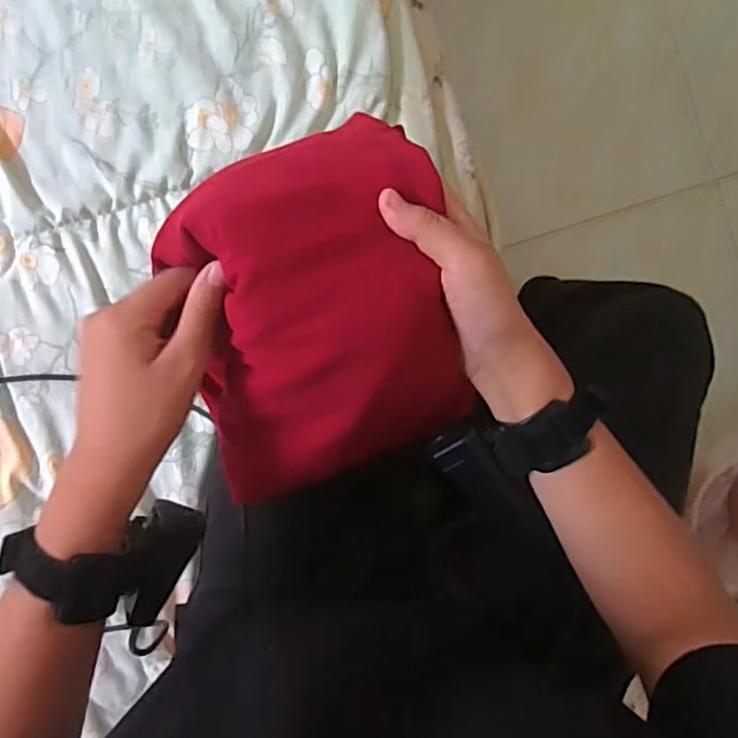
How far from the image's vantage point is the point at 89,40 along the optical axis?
53.3 cm

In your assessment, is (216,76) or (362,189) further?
(216,76)

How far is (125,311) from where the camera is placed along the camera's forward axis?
0.317 meters

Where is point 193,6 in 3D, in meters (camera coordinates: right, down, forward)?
(-0.151, -0.311, 0.537)

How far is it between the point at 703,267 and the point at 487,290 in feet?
3.315

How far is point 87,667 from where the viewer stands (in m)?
0.339

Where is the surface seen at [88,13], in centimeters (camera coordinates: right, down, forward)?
(-23.8, -30.2, 53.2)

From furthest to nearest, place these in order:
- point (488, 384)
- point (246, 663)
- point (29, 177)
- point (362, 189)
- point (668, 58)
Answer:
1. point (668, 58)
2. point (29, 177)
3. point (488, 384)
4. point (362, 189)
5. point (246, 663)

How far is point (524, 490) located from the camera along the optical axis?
0.396 metres

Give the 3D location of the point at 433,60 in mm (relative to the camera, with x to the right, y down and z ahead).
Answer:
(60, -290, 587)

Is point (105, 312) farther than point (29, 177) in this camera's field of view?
No

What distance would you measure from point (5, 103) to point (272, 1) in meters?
0.243

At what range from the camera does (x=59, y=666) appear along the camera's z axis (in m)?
0.315

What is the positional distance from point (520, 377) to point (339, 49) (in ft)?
1.194

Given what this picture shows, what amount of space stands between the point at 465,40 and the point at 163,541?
4.052 ft

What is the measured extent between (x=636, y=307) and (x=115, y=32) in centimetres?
55.7

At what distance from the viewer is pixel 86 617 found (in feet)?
1.064

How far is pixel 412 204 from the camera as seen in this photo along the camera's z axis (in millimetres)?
320

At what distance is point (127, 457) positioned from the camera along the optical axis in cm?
31.4

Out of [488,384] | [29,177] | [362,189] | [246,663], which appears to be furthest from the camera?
[29,177]

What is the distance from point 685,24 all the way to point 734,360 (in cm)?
68.4

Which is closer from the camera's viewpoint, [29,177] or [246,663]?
[246,663]

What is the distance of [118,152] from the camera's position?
0.538m
